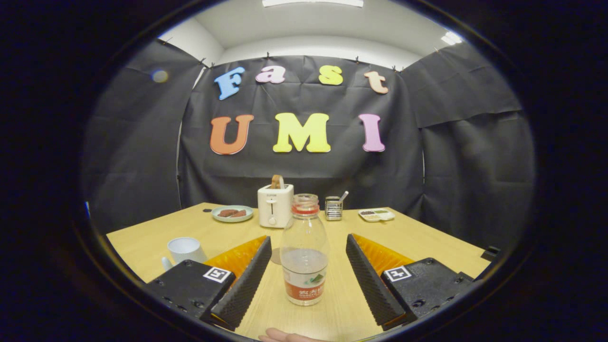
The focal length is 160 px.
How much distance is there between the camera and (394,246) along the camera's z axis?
0.356m

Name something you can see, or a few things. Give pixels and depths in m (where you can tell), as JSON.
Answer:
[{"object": "clear plastic bottle", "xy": [304, 251]}, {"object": "wooden desk", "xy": [418, 237], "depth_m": 0.374}, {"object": "white cup", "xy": [184, 250]}]

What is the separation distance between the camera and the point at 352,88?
93.7 cm

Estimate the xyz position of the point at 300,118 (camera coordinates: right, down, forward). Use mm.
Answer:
(-49, -417, 898)

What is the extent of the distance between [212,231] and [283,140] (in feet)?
2.189

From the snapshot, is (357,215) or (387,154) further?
(387,154)

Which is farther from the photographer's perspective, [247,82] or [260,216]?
[247,82]

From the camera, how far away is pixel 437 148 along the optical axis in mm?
773

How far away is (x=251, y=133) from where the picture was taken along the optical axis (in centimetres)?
87.5

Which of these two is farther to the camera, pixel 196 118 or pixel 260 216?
pixel 196 118

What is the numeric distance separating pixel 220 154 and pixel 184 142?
0.353 m

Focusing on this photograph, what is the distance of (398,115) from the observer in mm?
929

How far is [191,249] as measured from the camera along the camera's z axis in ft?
0.551

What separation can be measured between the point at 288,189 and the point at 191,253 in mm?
427

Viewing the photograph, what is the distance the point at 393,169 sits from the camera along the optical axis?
89.9 cm

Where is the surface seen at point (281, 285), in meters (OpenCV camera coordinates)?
(-0.051, 0.234, 0.219)

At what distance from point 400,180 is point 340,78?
0.951 metres

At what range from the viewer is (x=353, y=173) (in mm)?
883
